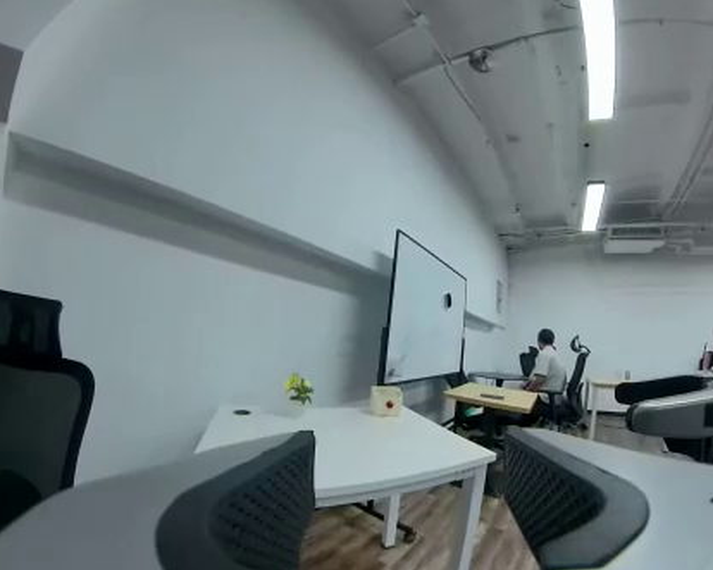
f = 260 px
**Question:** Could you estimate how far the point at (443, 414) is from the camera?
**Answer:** Roughly 250.7 centimetres.

